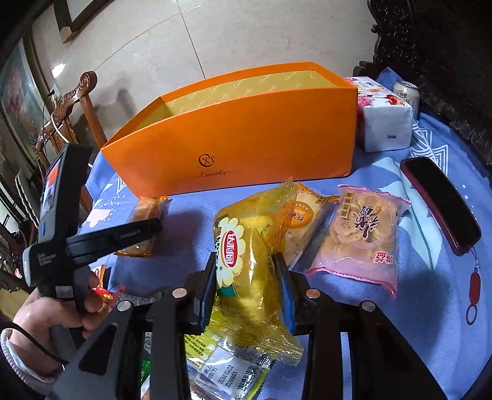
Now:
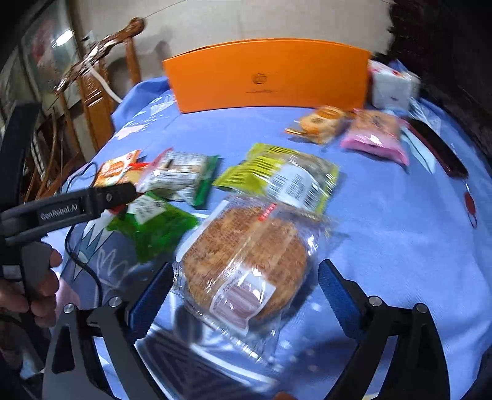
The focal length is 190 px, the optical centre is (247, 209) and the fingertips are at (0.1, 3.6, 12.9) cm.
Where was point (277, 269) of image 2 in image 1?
out of view
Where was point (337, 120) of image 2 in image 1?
[308, 226]
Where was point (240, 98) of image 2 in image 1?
[192, 183]
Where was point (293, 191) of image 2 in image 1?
[224, 381]
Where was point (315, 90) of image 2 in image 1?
[282, 162]
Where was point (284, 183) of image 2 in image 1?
[215, 373]
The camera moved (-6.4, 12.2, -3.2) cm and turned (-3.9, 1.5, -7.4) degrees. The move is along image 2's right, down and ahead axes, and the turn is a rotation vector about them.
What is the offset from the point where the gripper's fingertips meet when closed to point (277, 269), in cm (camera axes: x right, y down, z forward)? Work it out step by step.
Match in image 1: out of view, so can't triangulate
Depth ≈ 8.9 cm
Right of the camera = (x − centre x) × depth ÷ focal length = (277 − 247) × 8.9 ÷ 190 = 1.4 cm
Down from the camera = (y − centre y) × depth ÷ focal length = (269 − 209) × 8.9 ÷ 190 = 2.8 cm
Offset = (right, down, depth) − fingertips = (1.4, 2.8, 8.9) − (0.1, 3.6, 12.9) = (1.3, -0.8, -4.0) cm
Would closing now pinch that exact spot? maybe
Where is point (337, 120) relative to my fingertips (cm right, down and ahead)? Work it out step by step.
Match in image 1: (308, 226)
Lens distortion: too large to triangulate
Depth ≈ 19.8 cm
Right of the camera ≈ 11.3 cm
Down from the camera ≈ -11.1 cm
Offset = (right, down, depth) − fingertips = (11.3, -11.1, 19.8) − (0.1, 3.6, 12.9) = (11.2, -14.7, 6.9) cm
Would closing now pinch that exact spot? no
